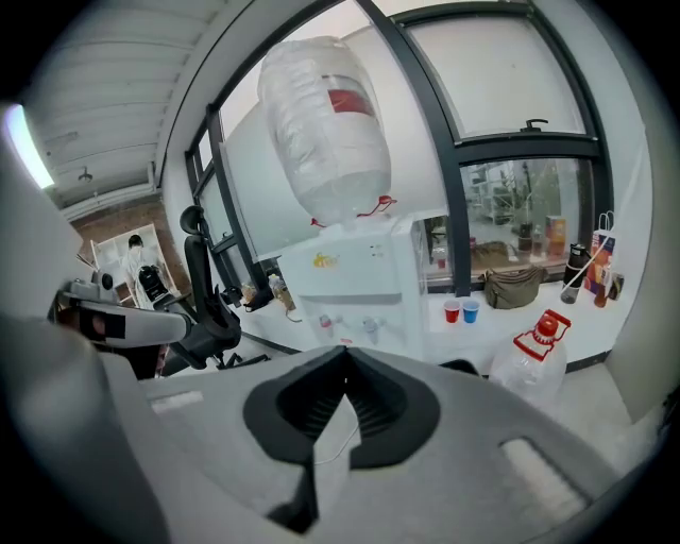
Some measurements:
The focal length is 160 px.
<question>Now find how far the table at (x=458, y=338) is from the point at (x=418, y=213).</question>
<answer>23.6 inches</answer>
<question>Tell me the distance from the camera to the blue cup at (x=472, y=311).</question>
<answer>20.5 inches</answer>
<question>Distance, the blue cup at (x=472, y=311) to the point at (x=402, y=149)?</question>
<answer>30.4 inches</answer>
